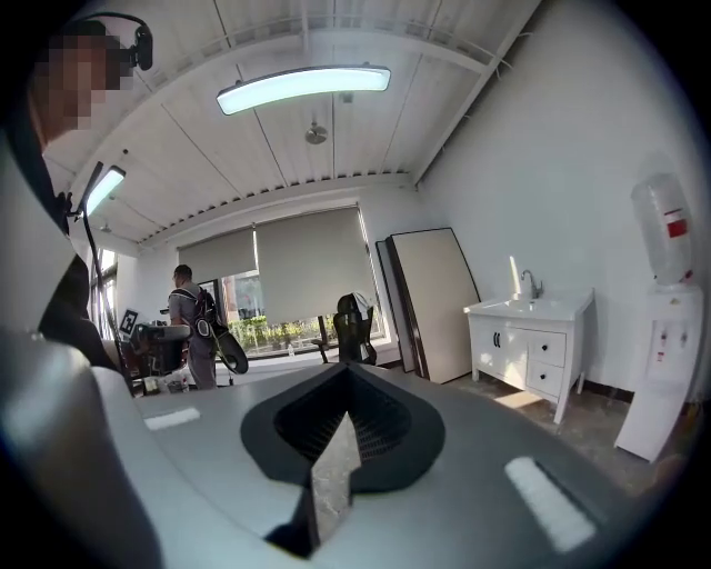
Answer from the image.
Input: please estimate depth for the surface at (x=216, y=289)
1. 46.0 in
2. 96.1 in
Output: 2. 96.1 in
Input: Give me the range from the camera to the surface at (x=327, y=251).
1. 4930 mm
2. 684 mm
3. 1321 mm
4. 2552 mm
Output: 4. 2552 mm
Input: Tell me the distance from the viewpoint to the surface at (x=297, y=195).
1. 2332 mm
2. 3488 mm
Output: 1. 2332 mm
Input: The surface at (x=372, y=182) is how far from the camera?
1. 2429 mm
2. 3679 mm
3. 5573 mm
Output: 1. 2429 mm
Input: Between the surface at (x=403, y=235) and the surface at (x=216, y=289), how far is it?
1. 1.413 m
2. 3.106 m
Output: 2. 3.106 m
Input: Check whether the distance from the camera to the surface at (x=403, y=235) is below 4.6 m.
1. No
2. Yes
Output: 2. Yes
